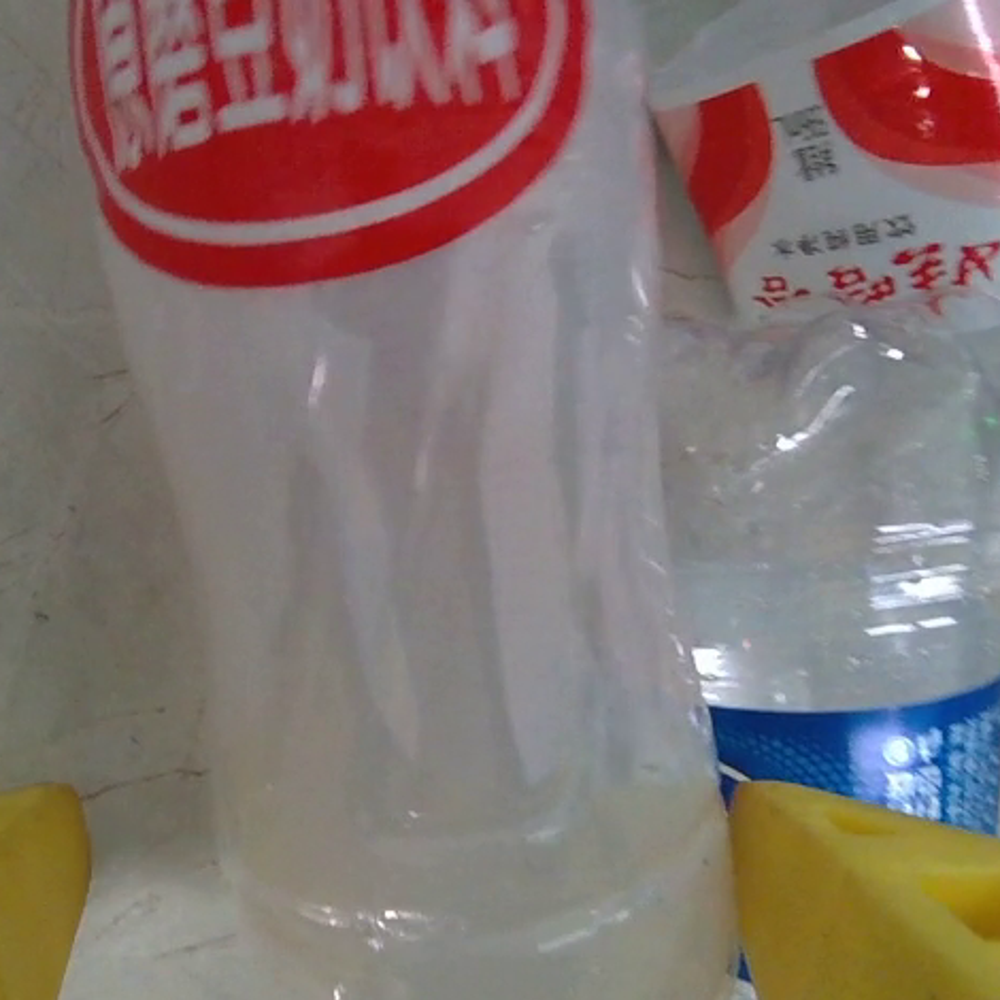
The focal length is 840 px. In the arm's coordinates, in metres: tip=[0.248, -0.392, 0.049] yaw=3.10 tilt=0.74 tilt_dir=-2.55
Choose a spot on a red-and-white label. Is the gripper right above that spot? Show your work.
Red-and-white label: at (271, 139)
Going straight down, the gripper lands at: (405, 829)
Error right in the picture: about -0.024 m
Error up in the picture: about 0.064 m
Picture right, in the arm's axes = (cos(yaw), sin(yaw)) = (cos(3.10), sin(3.10)) = (-0.999, 0.042)
Picture up, in the arm's axes = (-sin(yaw), cos(yaw)) = (-0.042, -0.999)
Move = error right * picture right + error up * picture up = -0.024 * (-0.999, 0.042) + 0.064 * (-0.042, -0.999) = (0.021, -0.065) m
New position = tip + move = (0.248, -0.392) + (0.021, -0.065) = (0.269, -0.457) m
Length of the move = sqrt(0.021^2 + (-0.065)^2) = 0.068 m
Lined up (within 0.02 m)? 0.068 >= 0.02, so no
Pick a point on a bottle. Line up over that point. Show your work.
Bottle: at (379, 218)
Going straight down, the gripper lands at: (405, 829)
Error right in the picture: about -0.017 m
Error up in the picture: about 0.058 m
Picture right, in the arm's axes = (cos(yaw), sin(yaw)) = (cos(3.10), sin(3.10)) = (-0.999, 0.042)
Picture up, in the arm's axes = (-sin(yaw), cos(yaw)) = (-0.042, -0.999)
Move = error right * picture right + error up * picture up = -0.017 * (-0.999, 0.042) + 0.058 * (-0.042, -0.999) = (0.015, -0.059) m
New position = tip + move = (0.248, -0.392) + (0.015, -0.059) = (0.263, -0.451) m
Length of the move = sqrt(0.015^2 + (-0.059)^2) = 0.061 m
Already lined up (within 0.02 m)? 0.061 >= 0.02, so no
